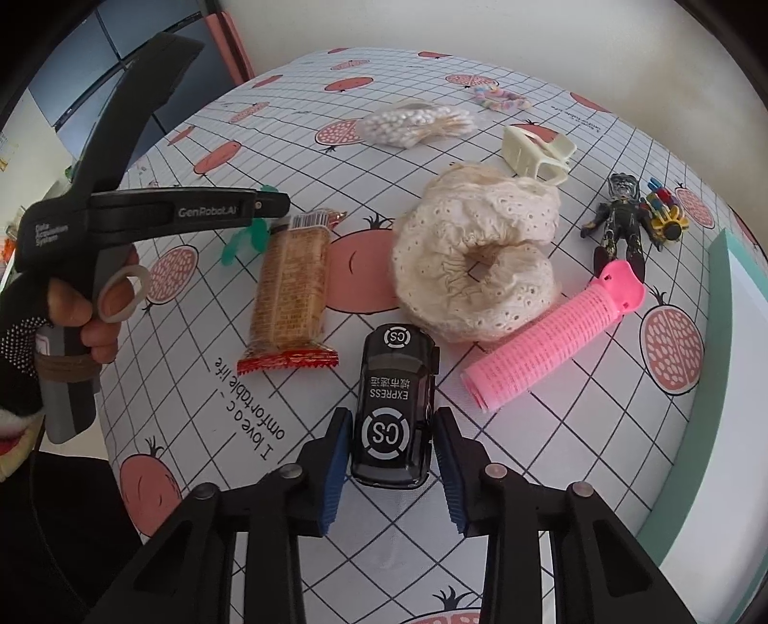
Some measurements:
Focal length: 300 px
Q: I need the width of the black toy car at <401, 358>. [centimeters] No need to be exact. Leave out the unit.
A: 3
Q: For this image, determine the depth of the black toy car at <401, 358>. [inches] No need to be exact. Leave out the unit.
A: 5
